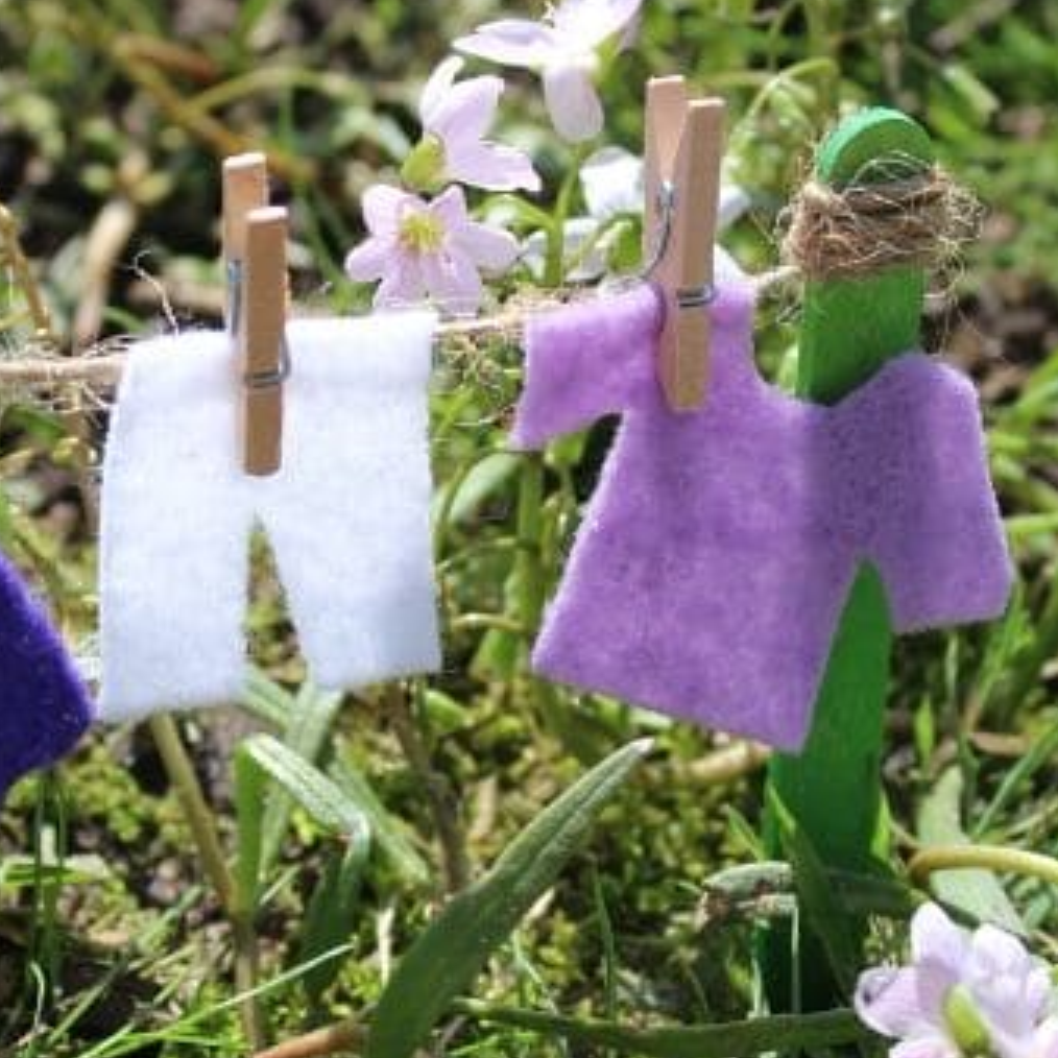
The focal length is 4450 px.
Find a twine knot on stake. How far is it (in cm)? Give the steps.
Pixel: (881, 226)
Edges: (777, 236), (981, 217)
Apparent size = sqrt((981 - 777)^2 + (236 - 217)^2) = 205 px
Real size ≈ 1.6 cm
Depth = focal length * real size / apparent size = 4450 * 1.6 / 205 = 34.7 cm
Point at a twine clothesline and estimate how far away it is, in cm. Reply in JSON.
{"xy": [92, 383], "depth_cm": 33.3}
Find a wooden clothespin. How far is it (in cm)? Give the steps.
Pixel: (683, 233)
Edges: (680, 79), (687, 411)
Apparent size = sqrt((687 - 680)^2 + (411 - 79)^2) = 332 px
Real size ≈ 2.5 cm
Depth = focal length * real size / apparent size = 4450 * 2.5 / 332 = 33.5 cm
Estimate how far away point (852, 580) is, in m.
0.36
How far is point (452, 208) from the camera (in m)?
0.35
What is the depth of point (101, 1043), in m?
0.38
